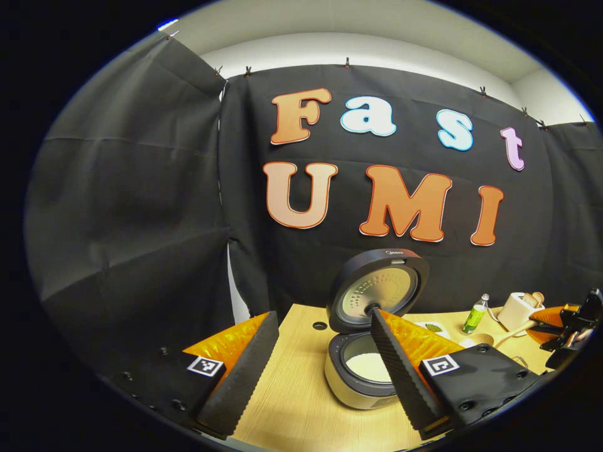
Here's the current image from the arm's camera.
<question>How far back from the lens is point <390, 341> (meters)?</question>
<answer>0.091 meters</answer>
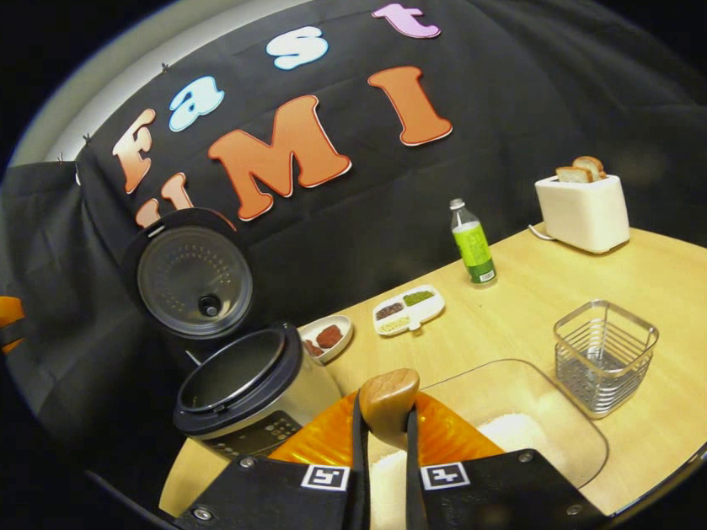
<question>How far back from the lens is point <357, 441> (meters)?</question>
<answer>0.077 meters</answer>
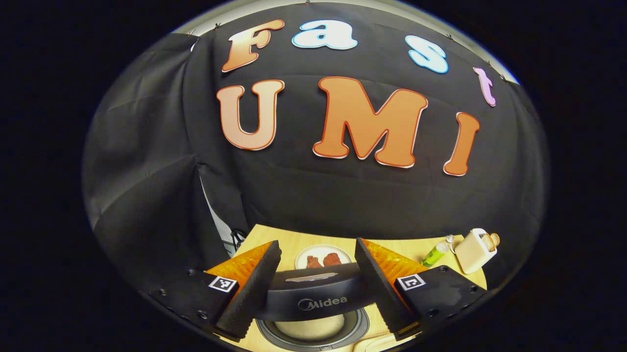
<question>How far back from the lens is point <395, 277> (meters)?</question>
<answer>0.071 meters</answer>
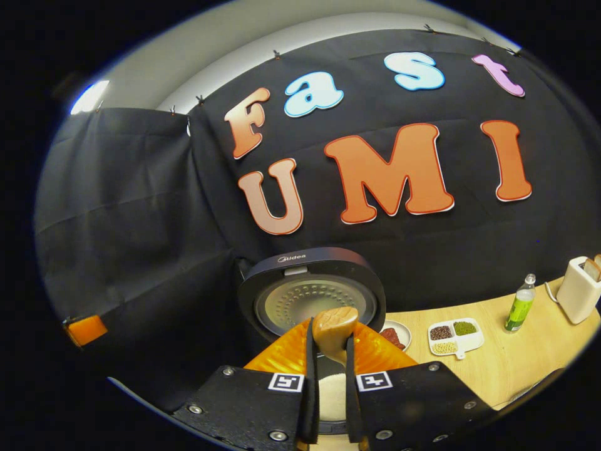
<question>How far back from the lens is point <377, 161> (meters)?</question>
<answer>0.542 meters</answer>
